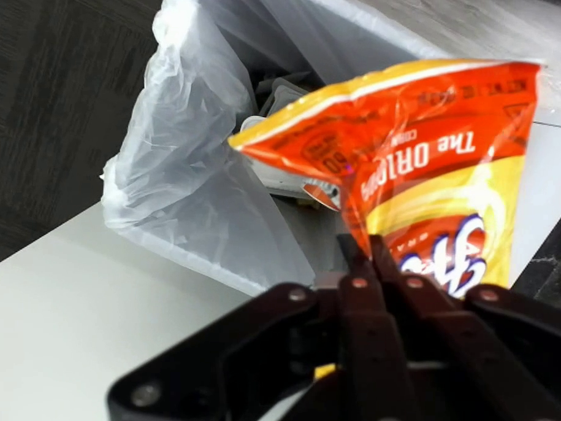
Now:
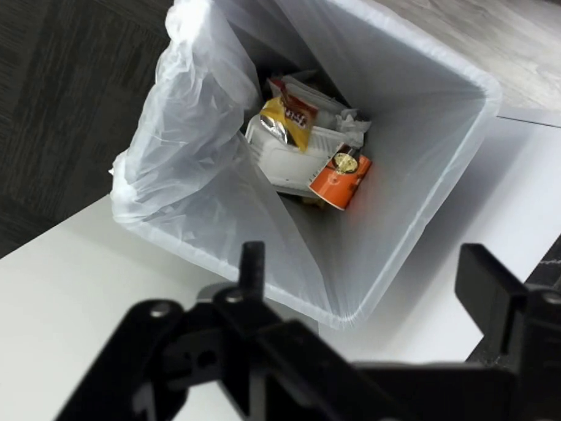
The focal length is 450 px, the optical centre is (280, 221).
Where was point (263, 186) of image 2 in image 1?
[256, 188]
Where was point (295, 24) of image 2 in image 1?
[284, 26]
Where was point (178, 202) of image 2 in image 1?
[169, 206]
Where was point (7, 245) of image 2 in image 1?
[2, 252]
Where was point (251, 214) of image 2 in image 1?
[243, 217]
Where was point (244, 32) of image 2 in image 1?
[232, 35]
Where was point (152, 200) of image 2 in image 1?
[144, 205]
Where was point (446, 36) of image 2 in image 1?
[438, 35]
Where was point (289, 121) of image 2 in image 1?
hidden
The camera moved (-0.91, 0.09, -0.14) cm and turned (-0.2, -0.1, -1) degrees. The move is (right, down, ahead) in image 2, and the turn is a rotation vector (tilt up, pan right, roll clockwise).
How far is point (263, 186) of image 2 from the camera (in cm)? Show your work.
Match in image 1: (256, 188)
Lens distortion: small
Without the rotation = (256, 188) rotated by (0.2, 0.1, 1) degrees = (257, 186)
Shift in x = 257 - 263 = -6 px, too small to triangulate
Depth by eye ≈ 77.5 cm
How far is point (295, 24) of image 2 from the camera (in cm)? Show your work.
Match in image 1: (284, 26)
Lens distortion: small
Without the rotation = (284, 26) rotated by (0.2, 0.1, 1) degrees = (288, 24)
Shift in x = 288 - 295 = -7 px, too small to triangulate
Depth by eye ≈ 62.0 cm
